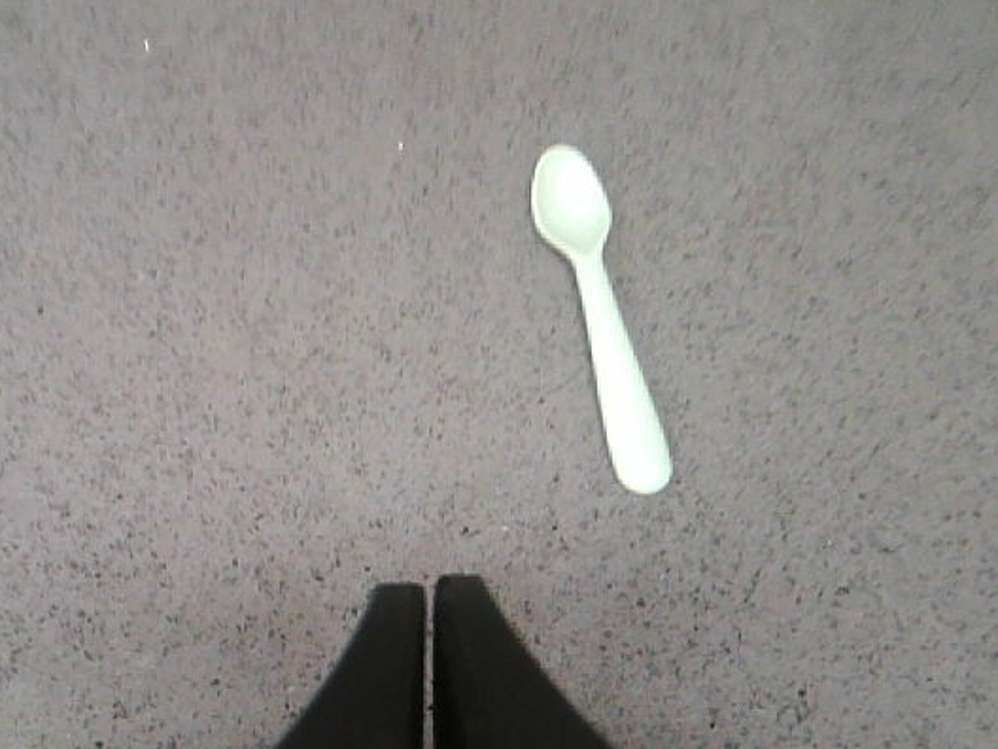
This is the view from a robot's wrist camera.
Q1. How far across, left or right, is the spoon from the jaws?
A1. About 7 cm right.

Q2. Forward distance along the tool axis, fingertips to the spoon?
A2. 26 cm from the fingertips.

